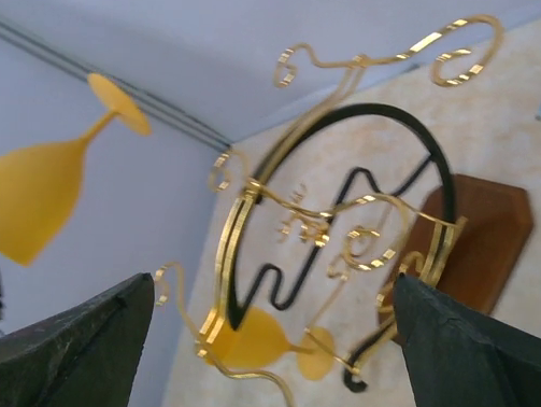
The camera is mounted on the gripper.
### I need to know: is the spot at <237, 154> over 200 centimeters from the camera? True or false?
False

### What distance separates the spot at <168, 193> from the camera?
~100 centimeters

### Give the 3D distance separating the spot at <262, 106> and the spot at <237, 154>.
~13 centimeters

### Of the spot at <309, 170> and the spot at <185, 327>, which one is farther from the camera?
The spot at <185, 327>

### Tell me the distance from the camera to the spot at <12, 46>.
~84 centimeters

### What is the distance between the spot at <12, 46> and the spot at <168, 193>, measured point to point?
~42 centimeters

